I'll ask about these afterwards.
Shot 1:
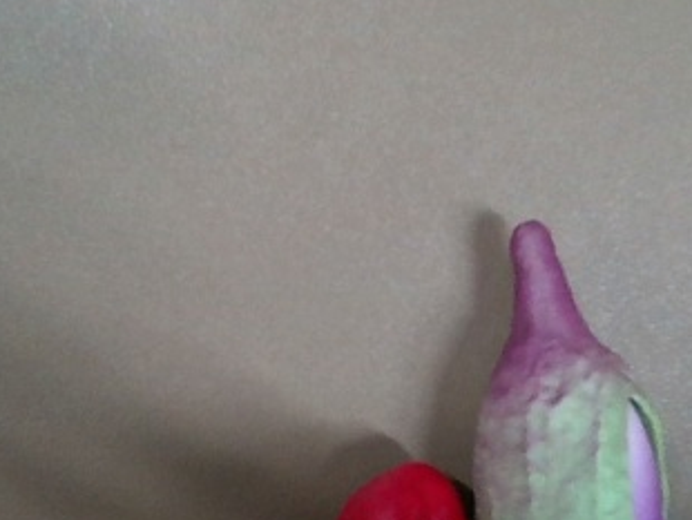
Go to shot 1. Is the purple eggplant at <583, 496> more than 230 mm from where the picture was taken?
nope

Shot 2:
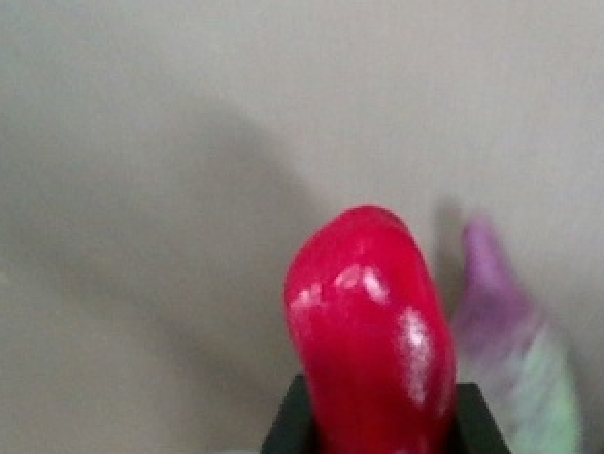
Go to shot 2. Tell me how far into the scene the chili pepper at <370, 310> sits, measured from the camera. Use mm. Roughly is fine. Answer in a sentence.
Judging by eye, the chili pepper at <370, 310> is 127 mm from the camera.

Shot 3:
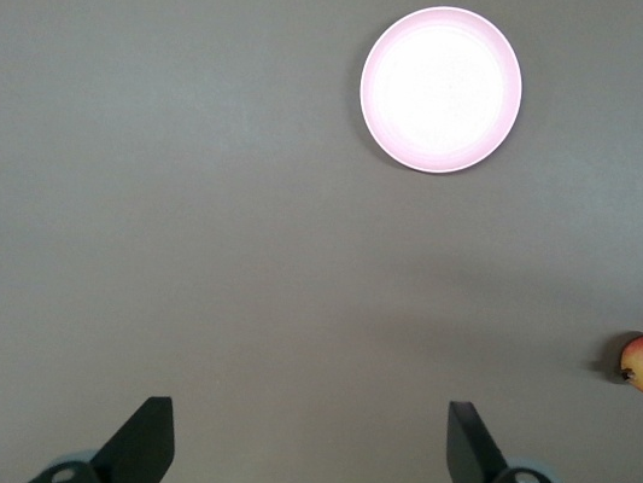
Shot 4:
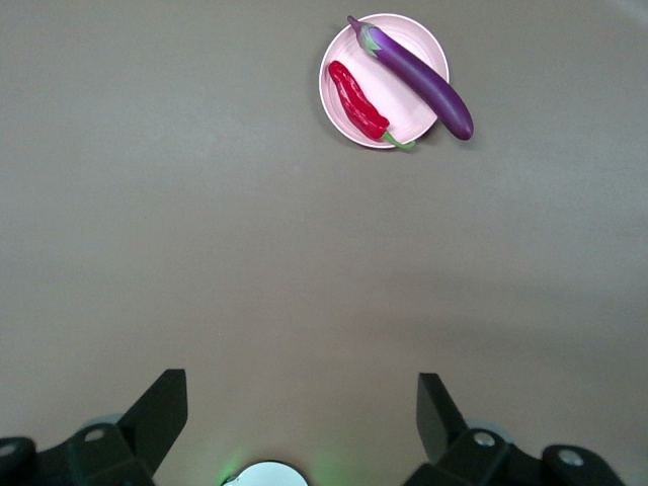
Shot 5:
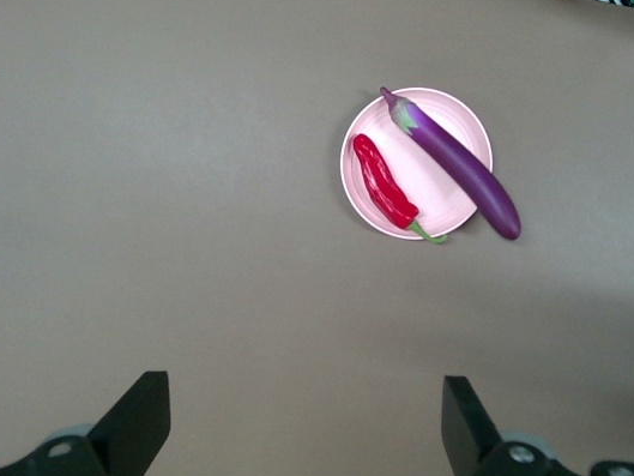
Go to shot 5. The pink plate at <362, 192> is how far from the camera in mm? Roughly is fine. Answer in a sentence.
Relative to the camera, the pink plate at <362, 192> sits at a depth of 628 mm.

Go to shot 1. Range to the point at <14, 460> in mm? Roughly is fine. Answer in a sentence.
The camera is separated from the point at <14, 460> by 176 mm.

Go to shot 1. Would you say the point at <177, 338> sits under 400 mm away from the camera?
yep

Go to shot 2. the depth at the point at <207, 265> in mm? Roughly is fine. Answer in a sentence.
The camera is separated from the point at <207, 265> by 220 mm.

